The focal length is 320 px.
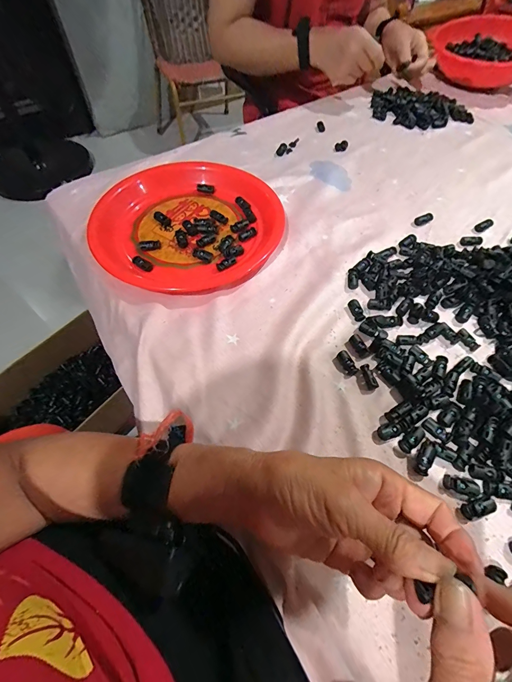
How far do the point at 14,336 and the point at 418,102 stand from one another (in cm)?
170.2

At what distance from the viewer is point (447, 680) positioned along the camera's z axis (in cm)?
14.2

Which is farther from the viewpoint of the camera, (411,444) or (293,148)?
(293,148)

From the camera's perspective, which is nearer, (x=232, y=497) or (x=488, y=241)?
(x=232, y=497)

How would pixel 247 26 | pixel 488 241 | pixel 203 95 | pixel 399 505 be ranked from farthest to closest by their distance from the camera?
1. pixel 203 95
2. pixel 247 26
3. pixel 488 241
4. pixel 399 505

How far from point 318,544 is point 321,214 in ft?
1.40

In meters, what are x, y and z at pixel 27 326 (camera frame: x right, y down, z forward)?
(-1.013, -0.065, 1.442)

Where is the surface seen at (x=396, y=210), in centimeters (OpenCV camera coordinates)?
(21.4, -20.0, 49.6)

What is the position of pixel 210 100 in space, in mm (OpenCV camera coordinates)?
(-213, -1120, 1510)

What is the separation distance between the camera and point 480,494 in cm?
28.6

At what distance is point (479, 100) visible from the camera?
68.1 cm

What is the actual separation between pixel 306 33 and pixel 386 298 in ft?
1.91

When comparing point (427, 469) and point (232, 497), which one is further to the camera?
point (427, 469)

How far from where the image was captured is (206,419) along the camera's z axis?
32.4 centimetres

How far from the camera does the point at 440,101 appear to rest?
63.8cm

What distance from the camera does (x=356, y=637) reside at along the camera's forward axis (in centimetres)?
23.4

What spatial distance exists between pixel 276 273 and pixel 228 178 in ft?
0.58

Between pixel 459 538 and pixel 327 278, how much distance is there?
11.91 inches

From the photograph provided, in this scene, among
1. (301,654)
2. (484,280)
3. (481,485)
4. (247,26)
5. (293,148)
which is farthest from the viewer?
(247,26)

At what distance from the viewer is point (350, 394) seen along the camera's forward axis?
0.34 meters

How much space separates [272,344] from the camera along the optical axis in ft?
1.21

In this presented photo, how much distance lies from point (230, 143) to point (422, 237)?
36.8cm

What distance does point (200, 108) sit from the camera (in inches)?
58.86
